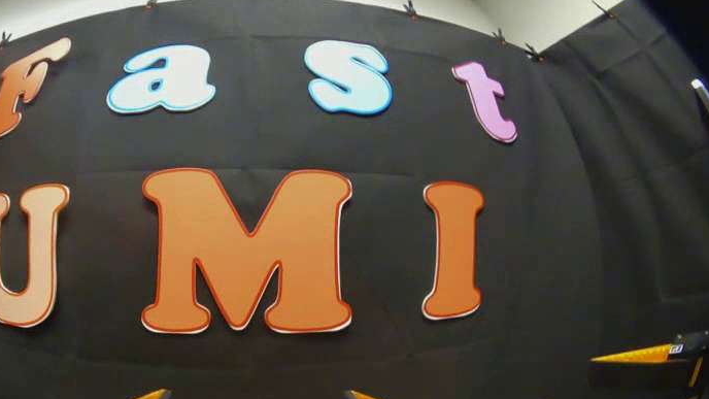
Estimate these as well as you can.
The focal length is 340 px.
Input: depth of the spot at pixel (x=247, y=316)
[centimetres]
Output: 45.7
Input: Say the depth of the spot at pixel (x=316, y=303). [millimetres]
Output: 505
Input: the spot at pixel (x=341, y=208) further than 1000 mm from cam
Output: no
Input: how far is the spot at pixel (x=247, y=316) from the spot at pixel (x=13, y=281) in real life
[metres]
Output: 0.457
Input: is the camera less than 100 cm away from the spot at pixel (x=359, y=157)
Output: yes
